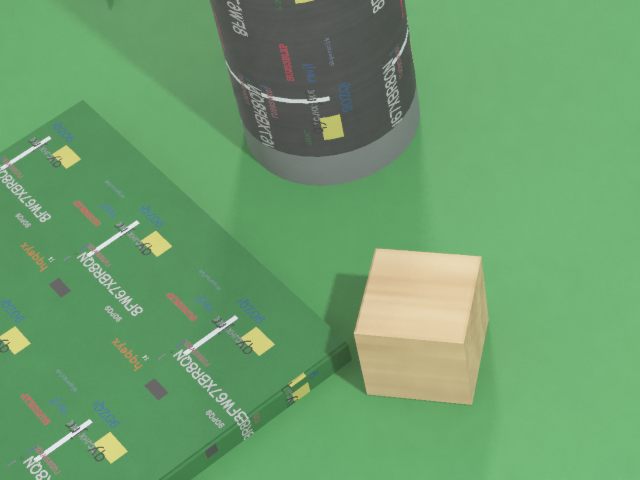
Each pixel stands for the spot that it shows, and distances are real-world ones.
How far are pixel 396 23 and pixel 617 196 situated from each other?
0.308 ft

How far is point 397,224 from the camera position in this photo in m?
0.563

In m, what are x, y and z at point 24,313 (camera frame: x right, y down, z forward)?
(-0.097, 0.024, 0.550)

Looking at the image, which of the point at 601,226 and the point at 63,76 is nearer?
the point at 601,226

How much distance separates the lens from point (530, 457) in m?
0.497

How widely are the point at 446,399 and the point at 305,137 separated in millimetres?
106

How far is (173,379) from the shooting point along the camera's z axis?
524mm

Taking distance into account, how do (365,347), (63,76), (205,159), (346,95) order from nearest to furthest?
(365,347) → (346,95) → (205,159) → (63,76)

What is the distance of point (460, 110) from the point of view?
23.36 inches

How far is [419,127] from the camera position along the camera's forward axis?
0.591 meters

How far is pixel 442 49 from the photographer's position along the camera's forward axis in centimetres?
61.5

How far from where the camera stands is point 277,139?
56.8 centimetres

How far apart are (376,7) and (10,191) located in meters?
0.150

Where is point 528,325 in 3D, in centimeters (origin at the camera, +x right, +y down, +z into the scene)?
(6.6, 2.7, 52.8)

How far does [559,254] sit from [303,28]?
112mm

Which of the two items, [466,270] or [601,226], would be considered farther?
[601,226]

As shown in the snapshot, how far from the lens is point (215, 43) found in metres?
0.635
